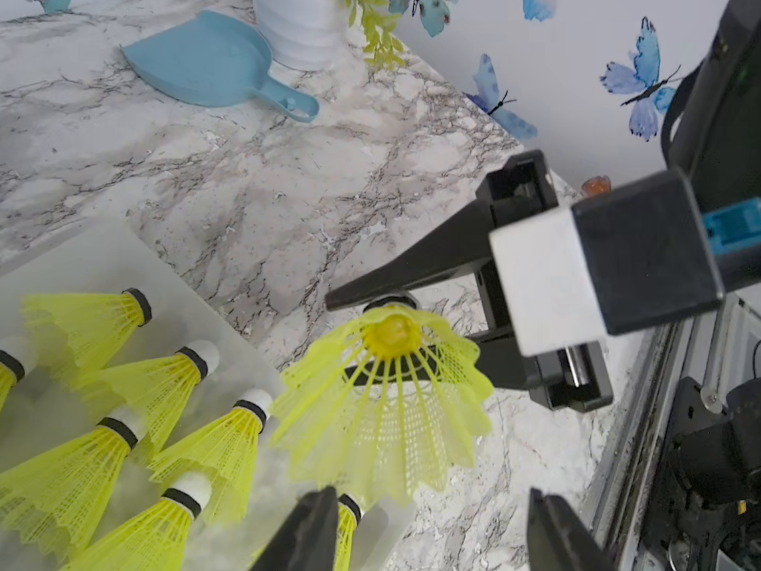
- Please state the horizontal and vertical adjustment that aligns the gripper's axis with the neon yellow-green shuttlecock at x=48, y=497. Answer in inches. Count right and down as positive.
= (-8.0, 4.9)
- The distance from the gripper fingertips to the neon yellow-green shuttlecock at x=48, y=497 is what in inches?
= 10.1
